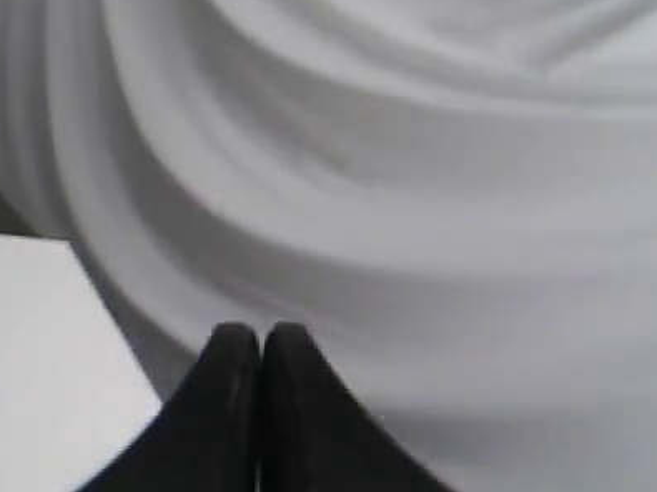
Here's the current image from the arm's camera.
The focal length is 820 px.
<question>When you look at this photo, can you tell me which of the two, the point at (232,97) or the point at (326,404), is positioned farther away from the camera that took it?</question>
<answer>The point at (232,97).</answer>
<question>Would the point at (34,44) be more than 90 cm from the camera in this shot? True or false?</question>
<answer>True.</answer>
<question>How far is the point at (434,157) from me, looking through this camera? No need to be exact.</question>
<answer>129 cm.</answer>
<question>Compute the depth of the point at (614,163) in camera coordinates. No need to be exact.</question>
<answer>112 cm.</answer>
